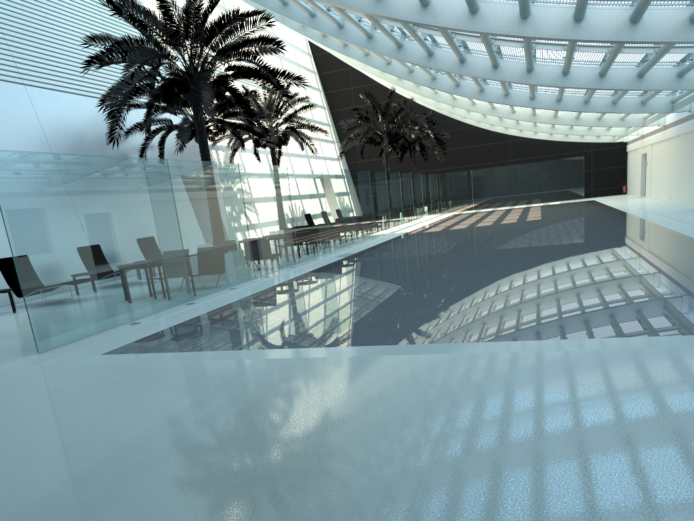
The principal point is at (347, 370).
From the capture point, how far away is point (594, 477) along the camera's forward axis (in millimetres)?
3096

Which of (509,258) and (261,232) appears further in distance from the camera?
(261,232)

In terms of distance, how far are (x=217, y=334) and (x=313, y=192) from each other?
35.8 ft

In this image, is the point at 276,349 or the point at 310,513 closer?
the point at 310,513

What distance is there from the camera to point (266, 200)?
14828mm

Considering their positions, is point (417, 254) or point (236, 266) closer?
point (236, 266)

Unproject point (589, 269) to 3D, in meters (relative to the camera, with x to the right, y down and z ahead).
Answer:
(4.17, -1.73, 10.15)

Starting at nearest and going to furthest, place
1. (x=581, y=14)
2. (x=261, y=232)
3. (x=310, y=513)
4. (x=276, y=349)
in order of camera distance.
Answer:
(x=310, y=513), (x=276, y=349), (x=581, y=14), (x=261, y=232)

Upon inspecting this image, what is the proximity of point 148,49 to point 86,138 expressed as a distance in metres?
7.32

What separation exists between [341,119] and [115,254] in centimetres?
3689

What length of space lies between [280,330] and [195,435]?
385 cm

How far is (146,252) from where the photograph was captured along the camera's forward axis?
10315 millimetres

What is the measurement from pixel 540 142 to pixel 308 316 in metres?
36.1

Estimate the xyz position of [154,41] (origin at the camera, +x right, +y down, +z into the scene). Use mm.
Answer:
(-4114, -7048, 12651)

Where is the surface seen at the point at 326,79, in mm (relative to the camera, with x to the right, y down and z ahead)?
(-1470, -20714, 42024)

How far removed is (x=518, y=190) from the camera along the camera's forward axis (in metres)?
39.2

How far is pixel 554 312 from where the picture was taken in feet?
23.7

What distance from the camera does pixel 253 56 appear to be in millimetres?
12929

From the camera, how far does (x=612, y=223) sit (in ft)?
61.1

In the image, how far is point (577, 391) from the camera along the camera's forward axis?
4357 millimetres

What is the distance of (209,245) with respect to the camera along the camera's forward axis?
40.2 feet

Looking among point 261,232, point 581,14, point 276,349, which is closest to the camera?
point 276,349

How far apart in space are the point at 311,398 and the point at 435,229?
2207cm
